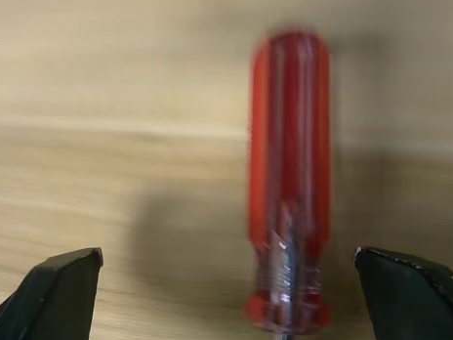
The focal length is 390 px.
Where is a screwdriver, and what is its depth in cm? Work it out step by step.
Position in the image: (290, 125)
Edges: (250, 237), (328, 237)
Size in pixels = 328 − 250 = 78 px
Actual size ≈ 2.0 cm
Depth = focal length × actual size / size in pixels = 390 × 2.0 / 78 = 10.0 cm
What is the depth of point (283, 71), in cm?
10.4
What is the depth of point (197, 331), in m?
0.114
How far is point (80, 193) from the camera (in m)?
0.131
